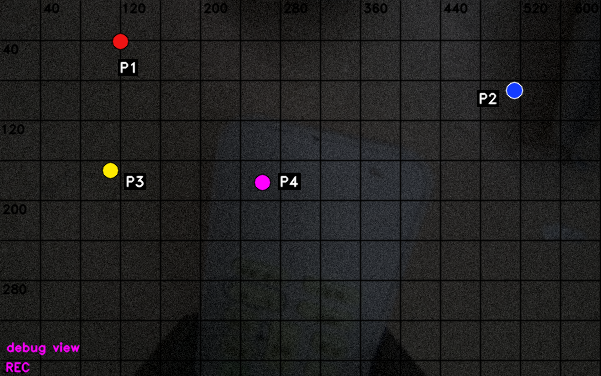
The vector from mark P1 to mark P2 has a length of 0.113 m.
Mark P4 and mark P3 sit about 0.059 m from each other.
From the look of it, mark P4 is 0.073 m from the camera.
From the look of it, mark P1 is 0.076 m from the camera.
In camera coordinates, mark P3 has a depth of 0.089 m.
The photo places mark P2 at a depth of 0.075 m.
